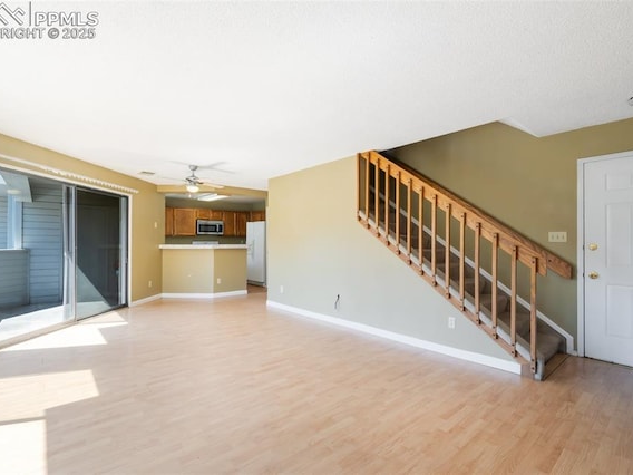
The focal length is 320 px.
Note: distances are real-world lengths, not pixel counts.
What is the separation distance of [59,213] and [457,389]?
208 inches

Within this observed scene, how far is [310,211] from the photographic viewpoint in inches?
198

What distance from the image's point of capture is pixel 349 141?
3.69 metres

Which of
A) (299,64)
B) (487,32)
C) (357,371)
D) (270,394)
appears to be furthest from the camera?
(357,371)

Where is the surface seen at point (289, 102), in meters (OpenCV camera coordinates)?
(-0.22, -1.11, 2.62)

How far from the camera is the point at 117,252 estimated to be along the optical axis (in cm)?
557

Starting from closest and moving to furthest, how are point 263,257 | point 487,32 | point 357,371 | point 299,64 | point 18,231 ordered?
point 487,32, point 299,64, point 357,371, point 18,231, point 263,257

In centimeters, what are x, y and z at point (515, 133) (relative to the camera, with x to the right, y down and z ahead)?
(232, -122, 376)

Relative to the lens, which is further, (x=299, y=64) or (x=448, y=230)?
(x=448, y=230)

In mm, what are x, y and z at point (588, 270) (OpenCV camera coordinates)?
(2750, 332, 3248)

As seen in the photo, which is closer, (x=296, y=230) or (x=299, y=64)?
(x=299, y=64)

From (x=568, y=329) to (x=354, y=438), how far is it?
2.85 meters

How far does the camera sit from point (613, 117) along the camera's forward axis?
2.95 m

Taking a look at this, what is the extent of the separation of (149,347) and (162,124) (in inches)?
93.5

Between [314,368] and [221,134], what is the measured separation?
256cm

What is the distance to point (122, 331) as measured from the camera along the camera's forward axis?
4.14m

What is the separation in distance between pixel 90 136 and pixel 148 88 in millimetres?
1650

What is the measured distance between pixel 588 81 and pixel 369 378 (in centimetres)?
278

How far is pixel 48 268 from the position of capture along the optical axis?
14.6ft

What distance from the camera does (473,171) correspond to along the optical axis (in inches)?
163

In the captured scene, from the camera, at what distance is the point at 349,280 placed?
4423 millimetres

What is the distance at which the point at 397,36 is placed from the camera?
1754 millimetres

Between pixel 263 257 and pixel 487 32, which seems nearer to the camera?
pixel 487 32
